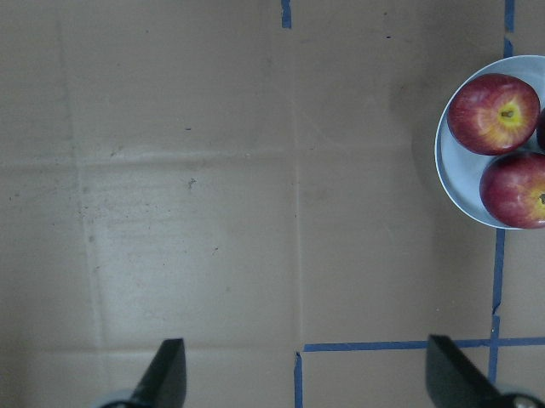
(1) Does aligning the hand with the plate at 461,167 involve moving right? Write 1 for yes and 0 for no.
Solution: 1
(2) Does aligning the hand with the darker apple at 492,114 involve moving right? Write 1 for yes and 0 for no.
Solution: 1
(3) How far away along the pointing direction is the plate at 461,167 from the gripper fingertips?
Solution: approx. 279 mm
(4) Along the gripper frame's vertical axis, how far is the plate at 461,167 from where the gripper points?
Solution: up: 70 mm
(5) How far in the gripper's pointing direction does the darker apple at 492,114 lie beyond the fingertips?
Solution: approx. 217 mm
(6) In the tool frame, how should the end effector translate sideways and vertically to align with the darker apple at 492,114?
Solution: right: 186 mm / up: 120 mm
